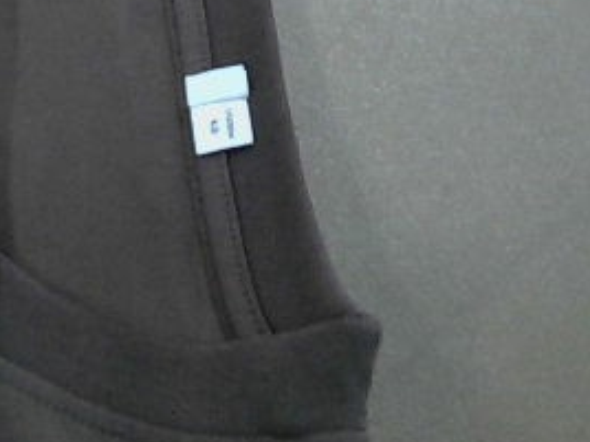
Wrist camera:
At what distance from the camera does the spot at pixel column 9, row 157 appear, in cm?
roughly 21.0 centimeters
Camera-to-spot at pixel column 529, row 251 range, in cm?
roughly 20.6 centimeters
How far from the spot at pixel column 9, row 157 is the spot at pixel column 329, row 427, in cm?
roughly 8.5 centimeters
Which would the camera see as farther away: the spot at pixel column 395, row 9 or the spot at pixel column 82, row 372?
the spot at pixel column 395, row 9
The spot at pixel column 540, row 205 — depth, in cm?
roughly 20.9 centimeters
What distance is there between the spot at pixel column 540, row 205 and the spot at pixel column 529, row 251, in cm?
roughly 1.0 centimeters
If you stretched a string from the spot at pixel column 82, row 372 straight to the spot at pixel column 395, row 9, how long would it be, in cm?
roughly 10.3 centimeters
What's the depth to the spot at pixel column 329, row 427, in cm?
roughly 19.2 centimeters
